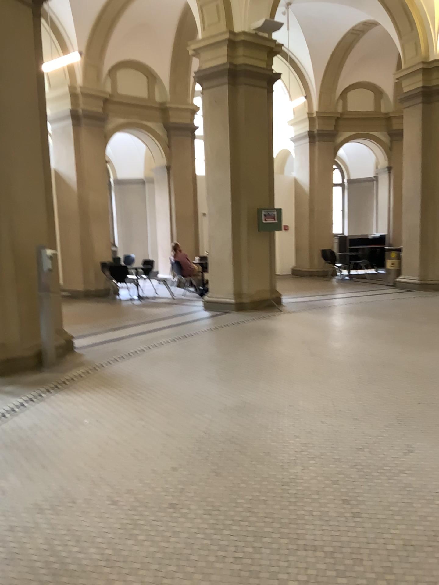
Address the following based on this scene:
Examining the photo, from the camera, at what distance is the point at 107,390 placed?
14.4ft

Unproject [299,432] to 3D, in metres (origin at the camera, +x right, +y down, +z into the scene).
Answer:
(0.55, 0.99, 3.41)

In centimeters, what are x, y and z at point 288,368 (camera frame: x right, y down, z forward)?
(68, 78, 490)

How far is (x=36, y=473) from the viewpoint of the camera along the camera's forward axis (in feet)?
9.67

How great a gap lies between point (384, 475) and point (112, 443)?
1.76 metres

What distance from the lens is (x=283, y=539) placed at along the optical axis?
7.36ft

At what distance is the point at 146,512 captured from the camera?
98.3 inches

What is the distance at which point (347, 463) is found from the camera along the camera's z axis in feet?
9.59

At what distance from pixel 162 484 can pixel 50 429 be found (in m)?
1.24

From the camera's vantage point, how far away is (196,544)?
2229mm

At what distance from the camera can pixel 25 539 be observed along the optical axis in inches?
91.0

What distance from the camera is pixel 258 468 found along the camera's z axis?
2906mm

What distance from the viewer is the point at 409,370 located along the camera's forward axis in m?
4.68

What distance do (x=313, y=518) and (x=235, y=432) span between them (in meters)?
1.12

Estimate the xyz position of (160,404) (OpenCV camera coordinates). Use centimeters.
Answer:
(-50, 94, 402)

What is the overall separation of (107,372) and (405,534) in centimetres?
332
